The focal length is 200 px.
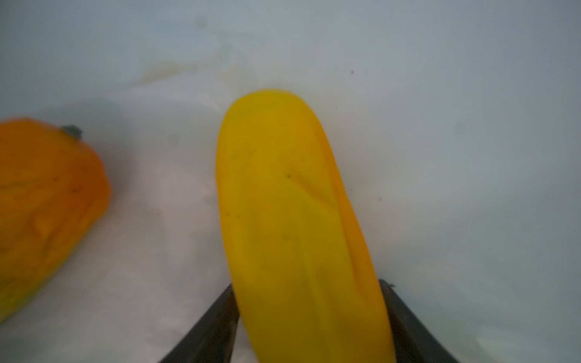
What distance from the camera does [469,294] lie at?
4.43 inches

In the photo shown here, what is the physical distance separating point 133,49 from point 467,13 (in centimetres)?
21.4

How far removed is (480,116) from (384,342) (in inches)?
5.32

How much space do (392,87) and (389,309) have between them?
0.112 m

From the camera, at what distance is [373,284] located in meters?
0.082

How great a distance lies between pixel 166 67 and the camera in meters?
0.113

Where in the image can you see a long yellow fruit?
(289, 204)

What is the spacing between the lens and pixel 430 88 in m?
0.128

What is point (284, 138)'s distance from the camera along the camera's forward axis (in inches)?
3.41

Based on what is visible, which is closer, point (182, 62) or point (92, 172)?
point (92, 172)

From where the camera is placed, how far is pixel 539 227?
0.397 feet

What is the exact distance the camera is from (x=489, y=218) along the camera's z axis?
119mm

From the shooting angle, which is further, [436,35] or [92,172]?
[436,35]

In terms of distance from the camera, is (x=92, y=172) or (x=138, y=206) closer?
(x=92, y=172)

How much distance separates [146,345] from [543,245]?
0.219 m

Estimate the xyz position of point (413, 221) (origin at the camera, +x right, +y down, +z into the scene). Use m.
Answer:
(0.060, 0.024, 0.114)

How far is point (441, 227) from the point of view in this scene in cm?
11.5

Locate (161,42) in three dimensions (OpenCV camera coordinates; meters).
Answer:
(-0.083, -0.071, 0.115)

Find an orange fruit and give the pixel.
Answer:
(41,204)
